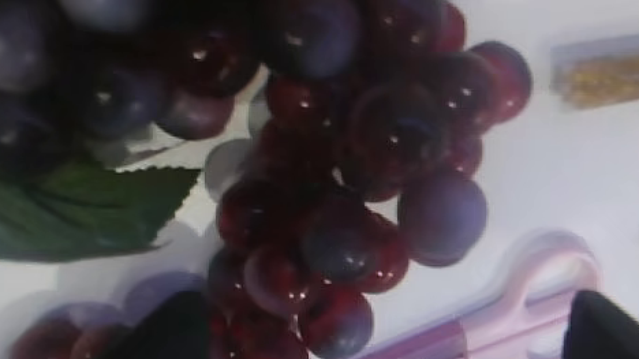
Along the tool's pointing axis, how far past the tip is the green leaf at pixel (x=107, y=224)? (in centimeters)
2.2 cm

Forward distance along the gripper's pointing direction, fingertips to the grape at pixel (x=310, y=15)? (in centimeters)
0.6 cm

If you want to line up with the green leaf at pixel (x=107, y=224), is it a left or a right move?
left

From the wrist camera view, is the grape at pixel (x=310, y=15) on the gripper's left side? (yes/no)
yes

